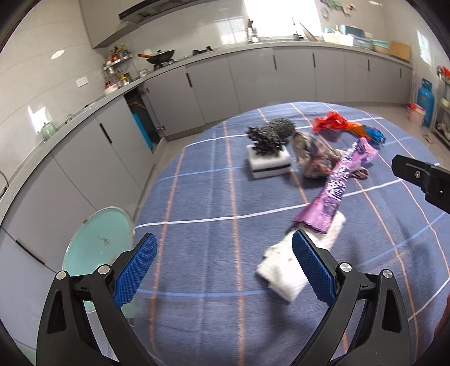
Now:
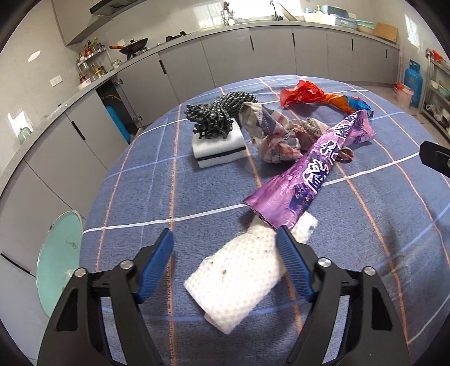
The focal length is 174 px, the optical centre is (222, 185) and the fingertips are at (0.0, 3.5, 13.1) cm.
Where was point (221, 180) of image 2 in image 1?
[272, 188]
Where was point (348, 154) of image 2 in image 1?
[364, 173]
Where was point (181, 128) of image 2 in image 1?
[231, 143]
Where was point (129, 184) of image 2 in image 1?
[188, 187]
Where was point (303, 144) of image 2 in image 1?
[332, 165]
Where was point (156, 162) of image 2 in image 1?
[213, 170]
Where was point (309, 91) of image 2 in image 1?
[336, 121]
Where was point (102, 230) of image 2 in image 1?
[164, 224]
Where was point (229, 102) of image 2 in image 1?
[277, 127]
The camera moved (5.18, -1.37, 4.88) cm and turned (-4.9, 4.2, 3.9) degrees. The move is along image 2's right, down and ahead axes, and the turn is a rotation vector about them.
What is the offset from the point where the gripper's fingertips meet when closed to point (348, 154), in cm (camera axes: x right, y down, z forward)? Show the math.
Same point in image 1: (364, 173)
Lens distortion: too large to triangulate
Estimated depth ≈ 15.4 cm
Right of the camera ≈ 14.0 cm
Down from the camera ≈ -3.4 cm
From the fingertips = (right, down, depth) − fingertips = (14.0, -3.4, 15.4) − (0.0, 3.5, 13.1) = (14.0, -6.9, 2.3) cm
Between the fingers? no
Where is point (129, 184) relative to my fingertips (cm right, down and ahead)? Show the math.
Same point in image 1: (188, 187)
Lens distortion: too large to triangulate
Estimated depth ≈ 20.5 cm
Right of the camera ≈ -12.2 cm
Down from the camera ≈ 0.0 cm
From the fingertips = (right, down, depth) − fingertips = (-12.2, 0.0, 20.5) − (0.0, 3.5, 13.1) = (-12.2, -3.5, 7.4) cm
Between the fingers? no
